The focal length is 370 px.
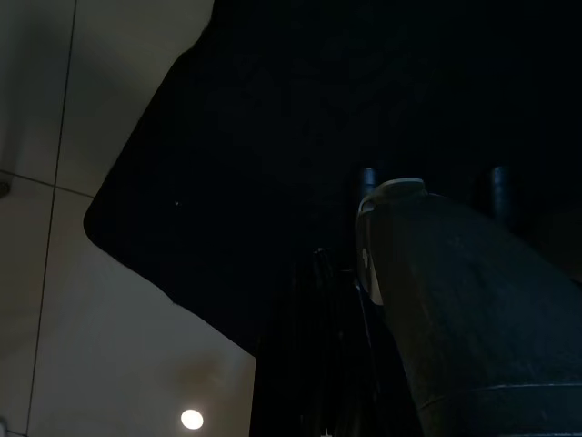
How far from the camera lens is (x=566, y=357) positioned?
9.1 centimetres

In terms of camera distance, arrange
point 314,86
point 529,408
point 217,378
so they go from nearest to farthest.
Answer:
point 529,408
point 314,86
point 217,378

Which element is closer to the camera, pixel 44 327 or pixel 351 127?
pixel 351 127

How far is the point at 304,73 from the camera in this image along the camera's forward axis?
0.544 m

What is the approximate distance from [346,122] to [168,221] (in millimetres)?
334

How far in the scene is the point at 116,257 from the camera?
2.251ft

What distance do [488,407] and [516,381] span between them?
0.012 metres

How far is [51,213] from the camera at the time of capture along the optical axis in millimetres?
704

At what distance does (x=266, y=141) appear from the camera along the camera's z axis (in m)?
0.570

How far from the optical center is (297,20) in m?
0.528

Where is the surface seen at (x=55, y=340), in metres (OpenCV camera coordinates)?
(-0.537, 0.279, 0.818)

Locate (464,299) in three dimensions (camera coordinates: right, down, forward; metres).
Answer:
(0.053, 0.026, 0.113)

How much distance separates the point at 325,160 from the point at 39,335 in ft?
2.489

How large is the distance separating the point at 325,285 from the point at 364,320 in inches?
0.54

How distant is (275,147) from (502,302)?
49.5cm

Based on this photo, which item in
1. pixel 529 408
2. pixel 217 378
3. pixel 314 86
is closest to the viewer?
pixel 529 408

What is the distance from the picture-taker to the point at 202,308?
26.64 inches

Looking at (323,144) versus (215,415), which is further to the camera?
(215,415)

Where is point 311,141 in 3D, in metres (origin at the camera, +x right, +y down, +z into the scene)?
(0.030, -0.119, 0.572)

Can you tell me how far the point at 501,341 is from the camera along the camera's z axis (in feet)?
0.313

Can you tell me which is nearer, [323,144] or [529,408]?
[529,408]

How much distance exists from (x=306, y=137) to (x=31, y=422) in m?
0.938

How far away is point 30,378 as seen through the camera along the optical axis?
84.6 centimetres
